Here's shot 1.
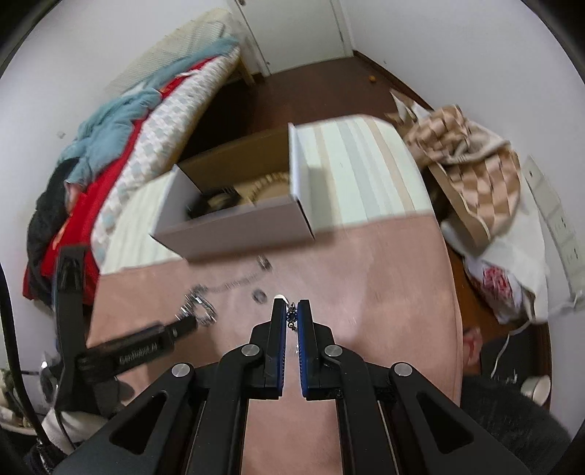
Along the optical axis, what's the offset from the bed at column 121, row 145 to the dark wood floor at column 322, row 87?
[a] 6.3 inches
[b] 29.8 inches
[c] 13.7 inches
b
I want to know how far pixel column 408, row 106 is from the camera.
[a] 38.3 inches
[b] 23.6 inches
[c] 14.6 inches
b
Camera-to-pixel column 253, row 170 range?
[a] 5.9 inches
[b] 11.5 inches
b
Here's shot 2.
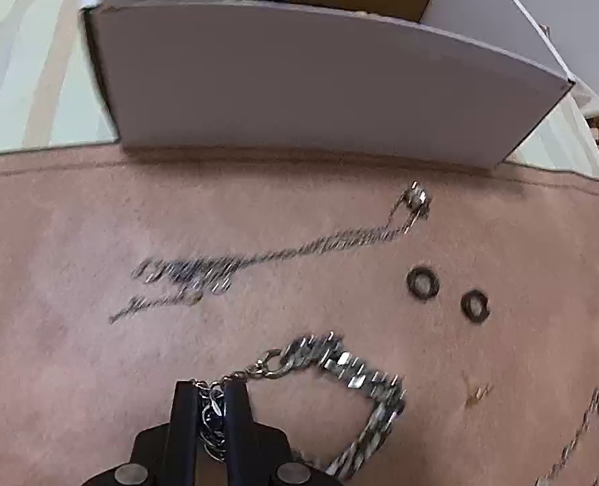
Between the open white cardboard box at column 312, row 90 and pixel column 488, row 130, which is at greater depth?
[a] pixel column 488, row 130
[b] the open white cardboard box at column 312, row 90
a
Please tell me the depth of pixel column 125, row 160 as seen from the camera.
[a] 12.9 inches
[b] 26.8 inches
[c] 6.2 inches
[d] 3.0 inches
c
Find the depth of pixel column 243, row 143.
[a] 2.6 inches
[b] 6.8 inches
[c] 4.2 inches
b
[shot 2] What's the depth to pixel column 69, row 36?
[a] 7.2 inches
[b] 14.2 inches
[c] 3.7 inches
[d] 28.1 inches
a
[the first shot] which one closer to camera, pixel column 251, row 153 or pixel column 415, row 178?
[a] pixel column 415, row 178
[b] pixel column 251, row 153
a
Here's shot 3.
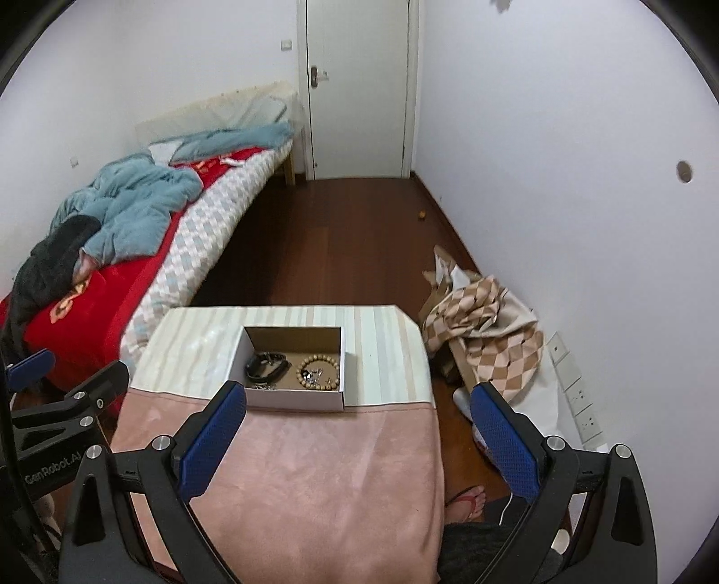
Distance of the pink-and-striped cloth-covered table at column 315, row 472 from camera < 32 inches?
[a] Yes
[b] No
a
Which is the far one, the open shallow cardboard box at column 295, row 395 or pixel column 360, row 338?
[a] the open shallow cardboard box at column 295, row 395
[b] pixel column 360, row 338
b
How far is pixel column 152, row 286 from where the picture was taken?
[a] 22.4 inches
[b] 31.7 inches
a
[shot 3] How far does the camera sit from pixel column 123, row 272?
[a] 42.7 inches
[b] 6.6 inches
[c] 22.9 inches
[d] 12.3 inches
c
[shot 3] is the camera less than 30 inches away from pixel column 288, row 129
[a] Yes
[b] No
b
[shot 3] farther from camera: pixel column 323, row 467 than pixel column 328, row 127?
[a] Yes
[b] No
b
